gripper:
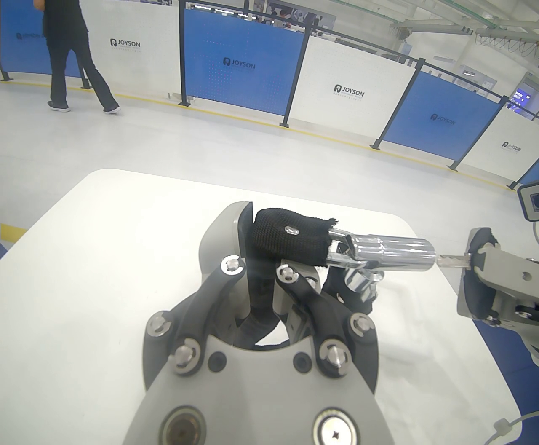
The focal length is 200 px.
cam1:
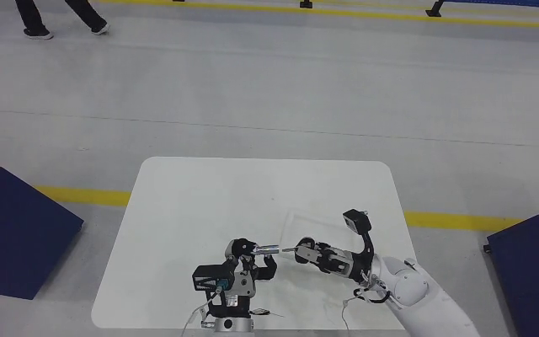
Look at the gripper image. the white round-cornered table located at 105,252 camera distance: 0.39 metres
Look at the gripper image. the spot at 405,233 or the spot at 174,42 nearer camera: the spot at 405,233
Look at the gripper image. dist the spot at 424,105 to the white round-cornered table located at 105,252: 3.83 metres
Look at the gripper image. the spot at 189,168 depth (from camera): 1.80 metres
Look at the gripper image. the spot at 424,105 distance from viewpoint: 2.66 metres
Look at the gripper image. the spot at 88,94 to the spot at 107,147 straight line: 1.71 metres
